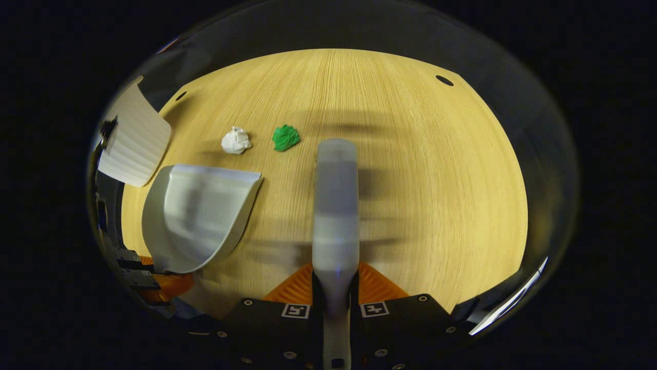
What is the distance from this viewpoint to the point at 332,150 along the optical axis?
0.129 m

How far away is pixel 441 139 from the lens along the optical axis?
7.64 inches

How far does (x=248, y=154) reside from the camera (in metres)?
0.200

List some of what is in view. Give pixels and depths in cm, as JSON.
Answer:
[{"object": "broom", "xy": [335, 205], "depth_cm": 11.6}]

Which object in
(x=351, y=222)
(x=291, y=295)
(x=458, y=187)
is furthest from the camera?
(x=458, y=187)

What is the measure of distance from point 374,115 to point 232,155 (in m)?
0.214

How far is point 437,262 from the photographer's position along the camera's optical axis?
14.5cm

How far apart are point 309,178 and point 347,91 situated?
187 millimetres

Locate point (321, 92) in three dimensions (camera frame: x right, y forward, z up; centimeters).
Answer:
(-1.3, 23.2, 18.3)

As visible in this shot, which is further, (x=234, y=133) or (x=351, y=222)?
(x=234, y=133)

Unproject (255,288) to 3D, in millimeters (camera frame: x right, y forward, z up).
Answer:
(-87, 146, -133)

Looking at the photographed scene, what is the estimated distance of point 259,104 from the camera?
0.232 meters

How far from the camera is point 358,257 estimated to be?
112 millimetres

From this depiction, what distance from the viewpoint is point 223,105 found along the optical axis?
244mm

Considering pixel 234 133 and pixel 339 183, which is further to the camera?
pixel 234 133

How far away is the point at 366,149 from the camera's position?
19.3 centimetres

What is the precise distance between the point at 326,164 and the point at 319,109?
0.473 feet

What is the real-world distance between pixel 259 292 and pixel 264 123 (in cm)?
26.0
